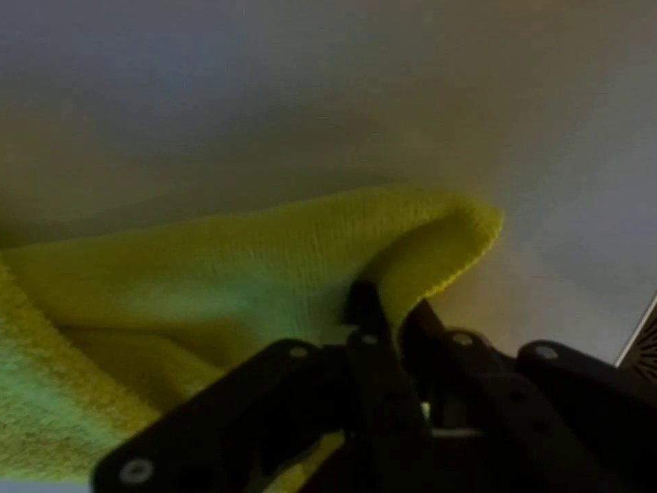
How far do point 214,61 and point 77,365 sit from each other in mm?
110

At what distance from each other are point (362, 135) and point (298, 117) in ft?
0.071

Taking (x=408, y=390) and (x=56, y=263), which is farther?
(x=56, y=263)

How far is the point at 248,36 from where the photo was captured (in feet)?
0.511

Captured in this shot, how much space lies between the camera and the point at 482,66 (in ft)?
0.510

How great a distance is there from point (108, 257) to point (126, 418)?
0.177 feet

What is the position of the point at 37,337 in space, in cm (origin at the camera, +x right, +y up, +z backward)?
(-9.7, -3.0, -16.1)

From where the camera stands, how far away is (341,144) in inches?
6.46

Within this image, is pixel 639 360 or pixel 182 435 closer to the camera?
pixel 182 435

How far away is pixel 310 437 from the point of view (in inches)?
4.83

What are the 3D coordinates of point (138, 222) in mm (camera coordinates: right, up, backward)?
(-68, 8, -175)

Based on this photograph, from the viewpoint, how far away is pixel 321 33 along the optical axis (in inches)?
6.10

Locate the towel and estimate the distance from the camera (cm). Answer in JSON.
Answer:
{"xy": [236, 273], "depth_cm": 16.1}

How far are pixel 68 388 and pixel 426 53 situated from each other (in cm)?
15.6

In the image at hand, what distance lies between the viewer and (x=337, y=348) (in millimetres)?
132

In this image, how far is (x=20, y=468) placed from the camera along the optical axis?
16.7 cm

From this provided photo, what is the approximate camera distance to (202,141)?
16.6 centimetres

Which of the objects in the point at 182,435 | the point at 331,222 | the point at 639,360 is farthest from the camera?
the point at 639,360
